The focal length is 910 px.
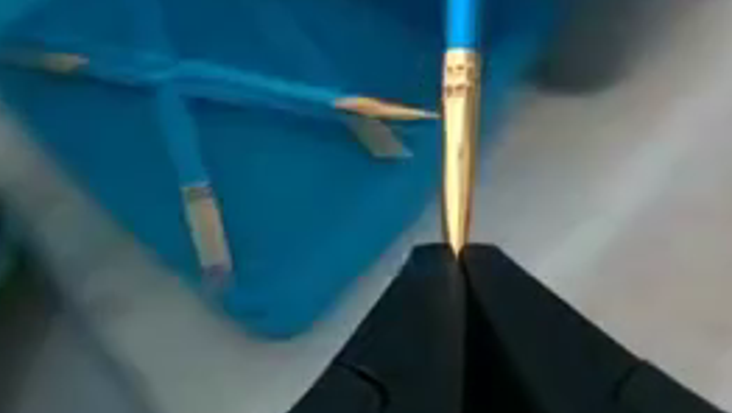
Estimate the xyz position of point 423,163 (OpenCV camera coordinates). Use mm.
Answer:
(18, -14, 280)

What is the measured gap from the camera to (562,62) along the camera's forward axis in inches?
11.16

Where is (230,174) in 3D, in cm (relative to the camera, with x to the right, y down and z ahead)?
(-4.4, -1.1, 29.5)

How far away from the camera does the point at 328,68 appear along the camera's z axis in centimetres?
30.9

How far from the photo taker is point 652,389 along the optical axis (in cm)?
7.1

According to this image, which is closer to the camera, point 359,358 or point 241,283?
point 359,358

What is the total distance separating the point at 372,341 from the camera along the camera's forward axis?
0.081 m

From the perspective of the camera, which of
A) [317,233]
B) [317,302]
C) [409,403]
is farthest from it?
[317,233]

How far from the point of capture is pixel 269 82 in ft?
0.994

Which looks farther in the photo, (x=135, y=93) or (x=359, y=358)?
(x=135, y=93)

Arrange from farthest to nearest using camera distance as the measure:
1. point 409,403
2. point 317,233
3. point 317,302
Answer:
point 317,233
point 317,302
point 409,403

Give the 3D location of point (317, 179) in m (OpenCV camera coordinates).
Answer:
(-0.016, -0.009, 0.292)

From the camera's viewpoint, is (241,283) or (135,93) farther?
(135,93)

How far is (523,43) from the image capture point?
241 mm

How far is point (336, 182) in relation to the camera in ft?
0.955

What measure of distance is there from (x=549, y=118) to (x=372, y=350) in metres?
0.230

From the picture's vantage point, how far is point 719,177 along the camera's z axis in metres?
0.285

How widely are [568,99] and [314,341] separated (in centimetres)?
11.5

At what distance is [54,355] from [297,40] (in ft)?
0.425

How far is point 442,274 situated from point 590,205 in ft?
0.645

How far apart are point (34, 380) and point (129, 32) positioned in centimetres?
12.4

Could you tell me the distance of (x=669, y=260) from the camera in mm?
274
